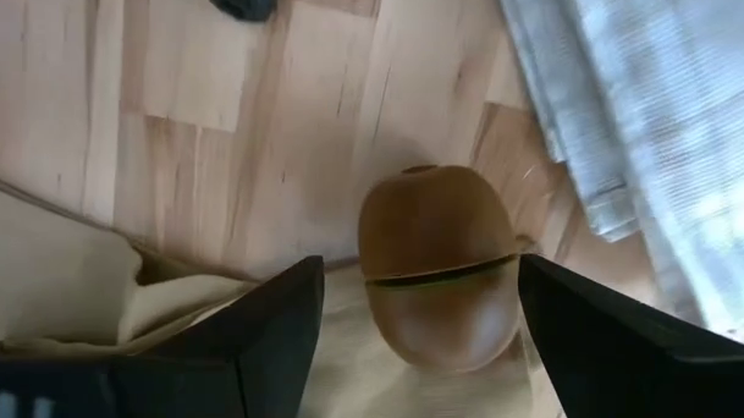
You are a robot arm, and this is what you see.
**Question:** Before grasping the white checked cloth at <672, 43>, what lateral and vertical alignment move is needed?
**Answer:** 0.076 meters right / 0.059 meters up.

**Question:** how far is the hand from the round brown kiwi ball at <436, 235> at the finger tips
**Answer:** 0.012 meters.

**Question:** Can you tell how far the white checked cloth at <672, 43> is from the camera?
**Answer:** 0.120 meters.

